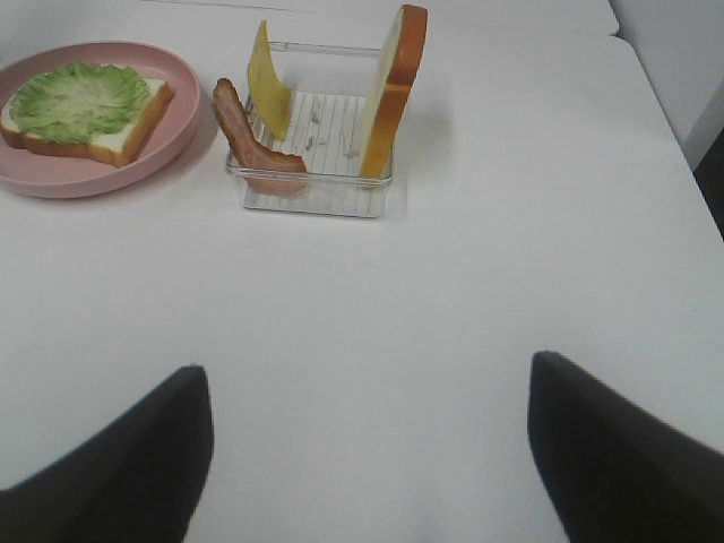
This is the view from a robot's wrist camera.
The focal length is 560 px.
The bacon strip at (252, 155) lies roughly 37 centimeters from the fingertips.
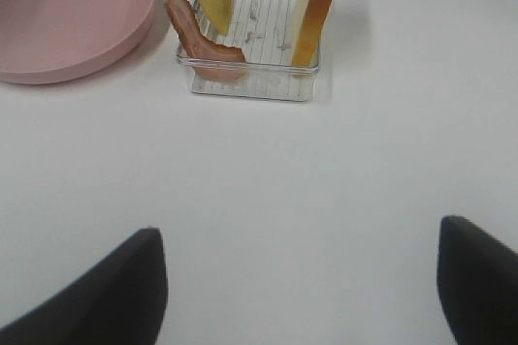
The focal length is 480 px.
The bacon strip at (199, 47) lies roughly 37 centimeters from the fingertips.
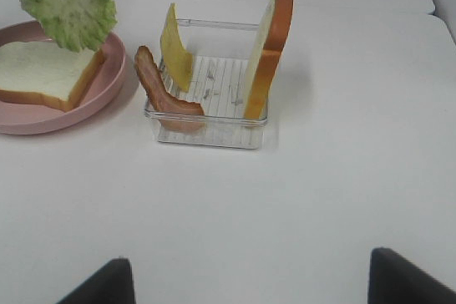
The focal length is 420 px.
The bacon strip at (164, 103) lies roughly 37 centimeters from the fingertips.
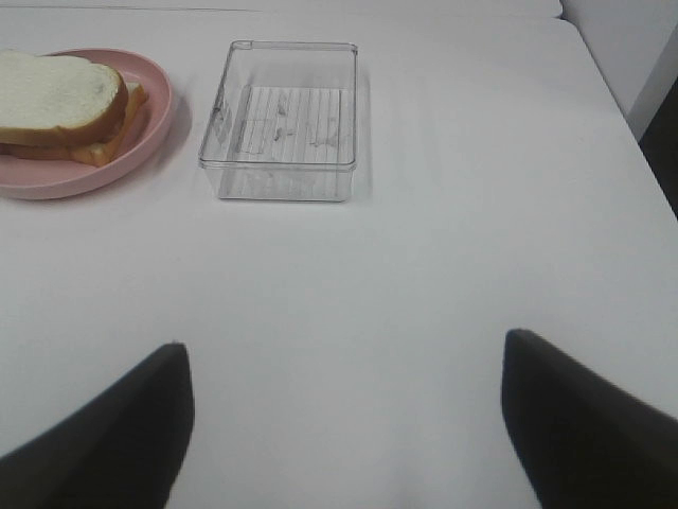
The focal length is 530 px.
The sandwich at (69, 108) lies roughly 45 centimeters from the fingertips.
